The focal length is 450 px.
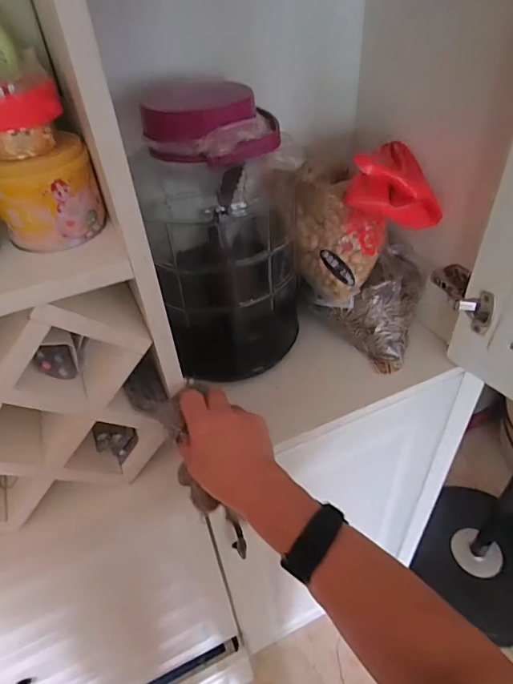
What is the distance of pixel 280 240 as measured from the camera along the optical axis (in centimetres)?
55.9

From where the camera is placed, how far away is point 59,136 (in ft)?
1.185

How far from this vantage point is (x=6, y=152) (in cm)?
34.1

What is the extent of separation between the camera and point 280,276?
0.595m

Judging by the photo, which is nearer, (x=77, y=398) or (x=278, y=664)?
(x=77, y=398)

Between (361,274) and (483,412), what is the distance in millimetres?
1211

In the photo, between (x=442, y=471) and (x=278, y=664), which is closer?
(x=442, y=471)

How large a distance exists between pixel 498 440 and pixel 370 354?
115.3 centimetres

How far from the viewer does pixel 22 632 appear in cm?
62.0

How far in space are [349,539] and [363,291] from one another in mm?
374

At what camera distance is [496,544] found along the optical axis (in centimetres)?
128.1

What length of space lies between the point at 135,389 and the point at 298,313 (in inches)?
12.21

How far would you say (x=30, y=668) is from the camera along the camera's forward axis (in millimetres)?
679

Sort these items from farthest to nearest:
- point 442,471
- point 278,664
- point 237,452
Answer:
point 278,664 > point 442,471 > point 237,452

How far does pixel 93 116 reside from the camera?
0.943 ft

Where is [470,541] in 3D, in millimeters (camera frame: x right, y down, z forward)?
(607, 566, 1282)

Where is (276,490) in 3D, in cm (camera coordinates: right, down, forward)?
(1.8, 13.3, 40.3)

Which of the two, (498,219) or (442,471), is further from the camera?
(442,471)

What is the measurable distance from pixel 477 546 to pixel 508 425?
0.423m

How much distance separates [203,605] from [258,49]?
92.9 centimetres

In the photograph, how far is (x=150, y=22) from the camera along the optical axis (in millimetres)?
569

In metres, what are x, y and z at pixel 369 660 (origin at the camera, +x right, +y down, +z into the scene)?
(0.085, 0.241, 0.342)

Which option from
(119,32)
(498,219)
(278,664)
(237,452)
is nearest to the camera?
(237,452)
